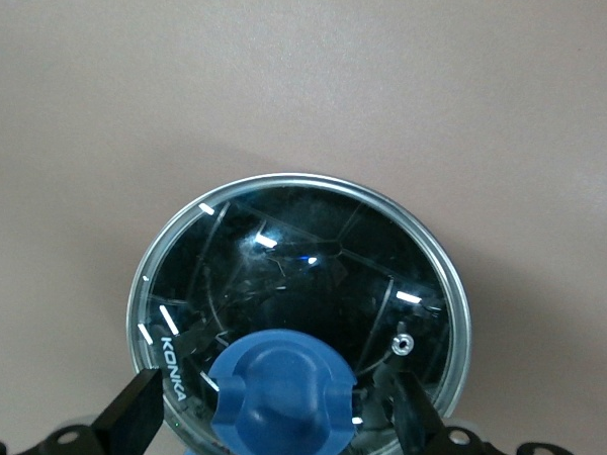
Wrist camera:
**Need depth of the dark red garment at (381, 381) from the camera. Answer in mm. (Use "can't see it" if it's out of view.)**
can't see it

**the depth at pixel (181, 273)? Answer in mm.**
About 202 millimetres

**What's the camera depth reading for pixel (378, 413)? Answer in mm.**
About 194 millimetres

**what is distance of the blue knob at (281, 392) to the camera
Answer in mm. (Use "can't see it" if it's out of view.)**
About 164 millimetres

